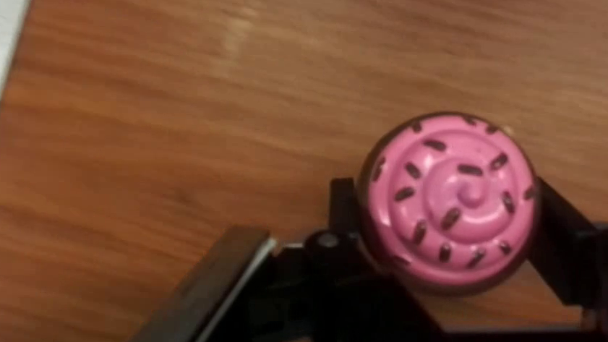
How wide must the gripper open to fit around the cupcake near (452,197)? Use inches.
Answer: 1.8 in
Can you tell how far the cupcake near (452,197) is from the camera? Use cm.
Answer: 12.8 cm
